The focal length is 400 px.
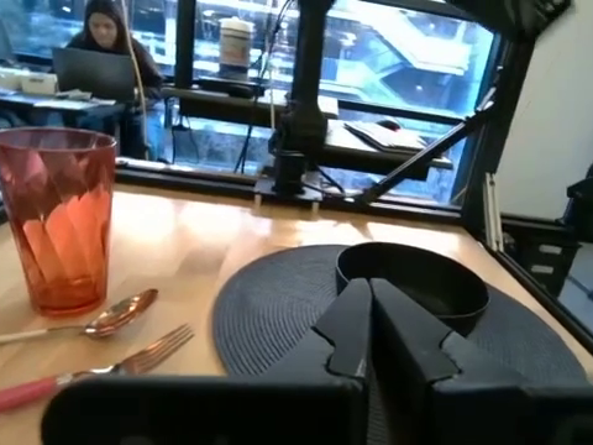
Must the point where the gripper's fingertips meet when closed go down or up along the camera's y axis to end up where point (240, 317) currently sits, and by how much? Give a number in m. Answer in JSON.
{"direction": "down", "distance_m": 0.076}

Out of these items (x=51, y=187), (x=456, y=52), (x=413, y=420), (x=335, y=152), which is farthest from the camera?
(x=456, y=52)

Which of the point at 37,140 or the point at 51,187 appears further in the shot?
the point at 37,140

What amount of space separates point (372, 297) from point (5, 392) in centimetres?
31.4

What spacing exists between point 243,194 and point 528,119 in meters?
2.663

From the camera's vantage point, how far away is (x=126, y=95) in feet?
7.137

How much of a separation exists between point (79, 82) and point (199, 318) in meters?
2.247

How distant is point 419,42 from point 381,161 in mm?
2652

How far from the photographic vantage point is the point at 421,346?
65 mm

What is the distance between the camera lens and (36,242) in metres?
0.352

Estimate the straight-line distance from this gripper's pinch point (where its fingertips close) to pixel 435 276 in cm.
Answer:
40.9

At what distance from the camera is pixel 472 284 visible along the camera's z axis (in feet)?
1.452

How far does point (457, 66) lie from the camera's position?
323.1 cm

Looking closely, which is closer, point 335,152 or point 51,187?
point 51,187

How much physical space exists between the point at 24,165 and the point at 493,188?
2.335 ft

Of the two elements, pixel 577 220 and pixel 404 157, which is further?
pixel 404 157

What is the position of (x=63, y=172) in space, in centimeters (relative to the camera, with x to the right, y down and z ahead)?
(-18.8, -4.0, 33.3)

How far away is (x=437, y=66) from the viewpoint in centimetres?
323.9

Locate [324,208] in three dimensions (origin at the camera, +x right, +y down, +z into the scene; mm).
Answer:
(55, -27, 776)

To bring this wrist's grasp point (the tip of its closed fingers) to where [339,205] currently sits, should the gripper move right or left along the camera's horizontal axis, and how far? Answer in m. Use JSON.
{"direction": "right", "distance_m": 0.067}

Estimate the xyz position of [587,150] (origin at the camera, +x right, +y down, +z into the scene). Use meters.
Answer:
(2.108, -0.525, 2.746)

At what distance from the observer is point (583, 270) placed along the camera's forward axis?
2465 millimetres

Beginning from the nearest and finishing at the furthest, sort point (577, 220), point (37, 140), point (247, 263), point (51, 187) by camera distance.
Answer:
point (51, 187) → point (37, 140) → point (247, 263) → point (577, 220)

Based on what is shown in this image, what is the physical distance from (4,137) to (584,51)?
323.6 centimetres

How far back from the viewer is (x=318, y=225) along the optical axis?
2.258ft

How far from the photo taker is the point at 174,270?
0.487m

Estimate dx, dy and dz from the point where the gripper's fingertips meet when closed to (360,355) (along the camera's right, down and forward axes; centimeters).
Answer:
(-0.7, 0.1, -4.6)
